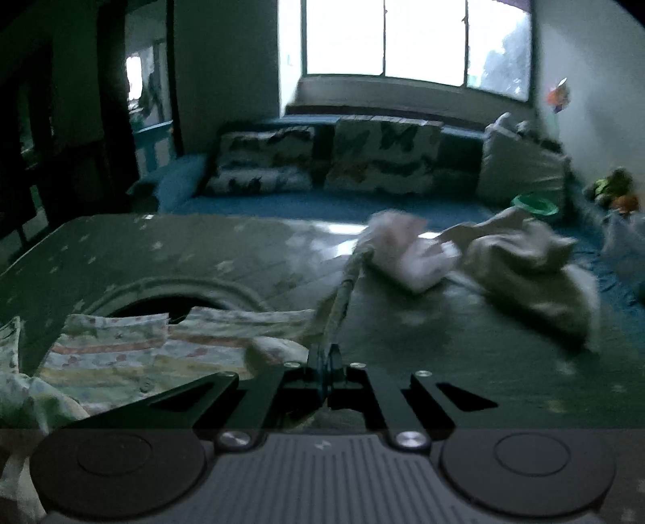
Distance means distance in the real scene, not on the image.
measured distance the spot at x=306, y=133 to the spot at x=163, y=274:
58 in
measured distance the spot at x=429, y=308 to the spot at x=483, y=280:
4 in
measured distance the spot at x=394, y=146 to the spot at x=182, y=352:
62 in
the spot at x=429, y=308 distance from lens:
13 in
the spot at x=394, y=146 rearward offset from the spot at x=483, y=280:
46 in
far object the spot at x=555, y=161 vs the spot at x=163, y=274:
The spot at x=555, y=161
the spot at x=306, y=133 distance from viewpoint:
62 in
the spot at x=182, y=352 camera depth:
11 in
